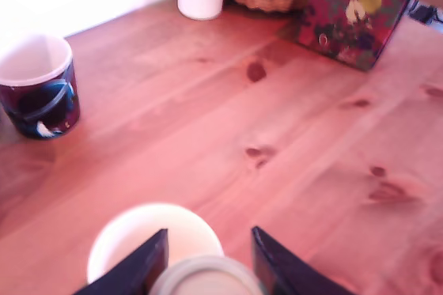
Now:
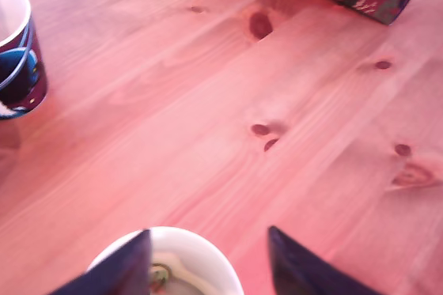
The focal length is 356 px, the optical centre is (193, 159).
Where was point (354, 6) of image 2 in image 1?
[337, 57]
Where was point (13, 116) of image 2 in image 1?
[52, 137]
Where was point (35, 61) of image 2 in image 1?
[72, 93]
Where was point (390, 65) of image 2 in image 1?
[368, 103]
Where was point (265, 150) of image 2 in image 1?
[257, 168]
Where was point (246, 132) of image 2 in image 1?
[241, 154]
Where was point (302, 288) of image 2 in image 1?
on the gripper
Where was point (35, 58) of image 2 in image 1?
[73, 92]
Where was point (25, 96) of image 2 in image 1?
[63, 120]
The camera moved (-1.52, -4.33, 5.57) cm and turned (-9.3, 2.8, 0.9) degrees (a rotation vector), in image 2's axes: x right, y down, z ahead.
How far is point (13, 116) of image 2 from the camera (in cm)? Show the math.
Same point in image 1: (52, 137)
Lens distortion: small
Corrected for the turn = (52, 137) rotated by (9.3, -2.8, -0.9) degrees = (27, 79)
Shift in y = 79 - 116 = -37 px
Pixels from centre = 79 - 159 = -80 px
Depth = (focal length * move down - pixels from centre * move ahead) / shift = (356 * (-4.33) - (-80) * 5.57) / (-37) = (-1541.48 - (-445.6)) / (-37) = -1095.88 / (-37) = 29.6 cm
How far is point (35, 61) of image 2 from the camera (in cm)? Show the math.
Same point in image 1: (72, 93)
Lens distortion: small
Corrected for the turn = (72, 93) rotated by (9.3, -2.8, -0.9) degrees = (45, 31)
Shift in y = 31 - 61 = -30 px
Pixels from centre = 31 - 159 = -128 px
Depth = (focal length * move down - pixels from centre * move ahead) / shift = (356 * (-4.33) - (-128) * 5.57) / (-30) = (-1541.48 - (-712.96)) / (-30) = -828.52 / (-30) = 27.6 cm
